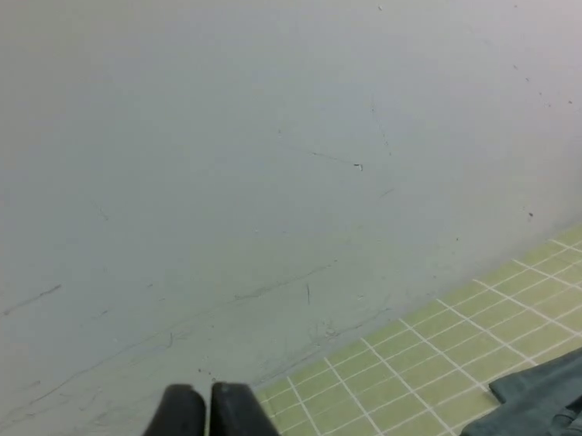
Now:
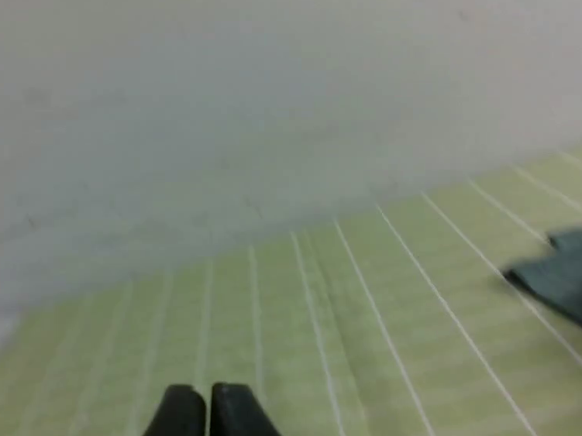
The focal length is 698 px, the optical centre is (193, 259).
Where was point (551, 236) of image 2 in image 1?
[492, 387]
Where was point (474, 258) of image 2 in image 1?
[429, 418]
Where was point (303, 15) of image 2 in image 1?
[223, 207]
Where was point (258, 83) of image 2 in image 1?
[192, 272]
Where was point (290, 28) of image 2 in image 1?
[213, 220]
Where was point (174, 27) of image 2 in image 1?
[105, 237]
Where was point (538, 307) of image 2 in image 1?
out of view
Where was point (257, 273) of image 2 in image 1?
out of view
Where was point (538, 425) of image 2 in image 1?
out of view
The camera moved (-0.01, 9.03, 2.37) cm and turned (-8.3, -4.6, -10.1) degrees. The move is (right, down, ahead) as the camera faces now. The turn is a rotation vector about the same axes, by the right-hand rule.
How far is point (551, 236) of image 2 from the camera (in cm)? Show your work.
In image 1: (492, 387)
Lens distortion: small
Corrected for the turn = (492, 387) rotated by (8.3, 4.6, 10.1) degrees = (534, 344)
Disparity in y = 344 − 236 = 108 px
Pixels from centre = 344 − 259 = 85 px
Depth = (focal length × move down − pixels from centre × move ahead) / disparity = (698 × 9.03 − 85 × 2.37) / 108 = (6302.94 − 201.45) / 108 = 6101.49 / 108 = 56.5 cm
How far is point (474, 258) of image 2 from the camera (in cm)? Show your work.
In image 1: (429, 418)
Lens distortion: small
Corrected for the turn = (429, 418) rotated by (8.3, 4.6, 10.1) degrees = (463, 361)
Disparity in y = 361 − 258 = 103 px
Pixels from centre = 361 − 259 = 102 px
Depth = (focal length × move down − pixels from centre × move ahead) / disparity = (698 × 9.03 − 102 × 2.37) / 103 = (6302.94 − 241.74) / 103 = 6061.2 / 103 = 58.8 cm
